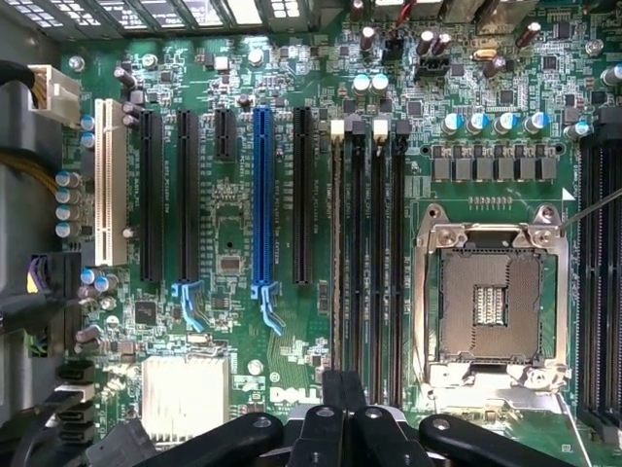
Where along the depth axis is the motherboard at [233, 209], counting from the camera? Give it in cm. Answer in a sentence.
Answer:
The range from the camera to the motherboard at [233, 209] is 20.5 cm.
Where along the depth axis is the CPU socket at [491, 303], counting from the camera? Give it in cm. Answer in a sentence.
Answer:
The range from the camera to the CPU socket at [491, 303] is 19.5 cm.
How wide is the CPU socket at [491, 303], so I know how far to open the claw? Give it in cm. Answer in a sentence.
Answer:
The true width of the CPU socket at [491, 303] is 7.7 cm.
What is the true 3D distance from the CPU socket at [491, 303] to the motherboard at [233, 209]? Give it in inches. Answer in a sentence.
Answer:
The CPU socket at [491, 303] and the motherboard at [233, 209] are 5.6 in apart.
